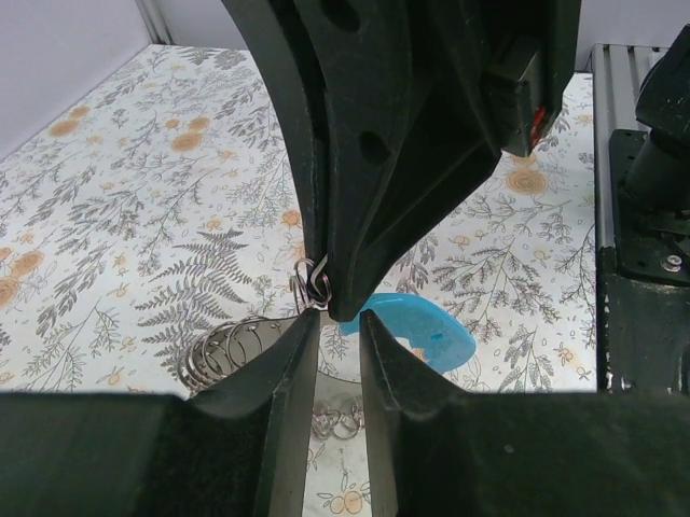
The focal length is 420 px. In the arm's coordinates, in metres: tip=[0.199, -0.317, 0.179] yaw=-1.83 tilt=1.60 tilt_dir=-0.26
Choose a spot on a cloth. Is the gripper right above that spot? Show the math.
Cloth: at (152, 221)
Where the gripper would land: (336, 316)
Error right in the image ≈ -0.214 m
Error up in the image ≈ 0.241 m
Image right, in the arm's axes = (cos(yaw), sin(yaw)) = (cos(-1.83), sin(-1.83)) = (-0.256, -0.967)
Image up, in the arm's axes = (-sin(yaw), cos(yaw)) = (0.967, -0.256)
Move = error right × image right + error up × image up = -0.214 × (-0.256, -0.967) + 0.241 × (0.967, -0.256) = (0.288, 0.145) m
Goal = tip + move = (0.199, -0.317) + (0.288, 0.145) = (0.487, -0.172) m
Length of the move = √(0.288² + 0.145²) = 0.322 m
Lined up (within 0.02 m)? 0.322 ≥ 0.02, so no
